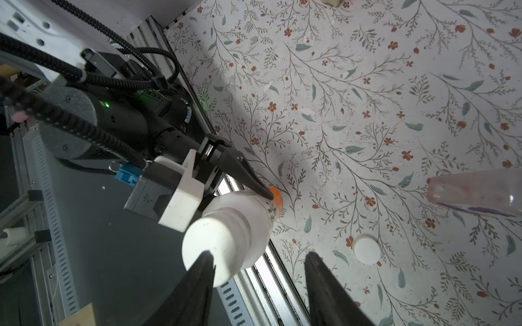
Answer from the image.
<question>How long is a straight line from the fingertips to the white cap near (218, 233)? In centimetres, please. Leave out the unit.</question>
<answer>3.2</answer>
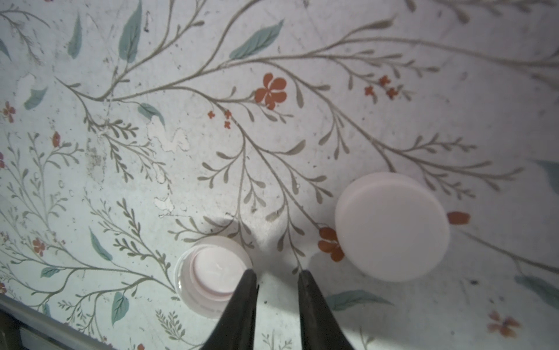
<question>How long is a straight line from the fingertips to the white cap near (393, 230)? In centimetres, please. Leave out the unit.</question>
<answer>5.7</answer>
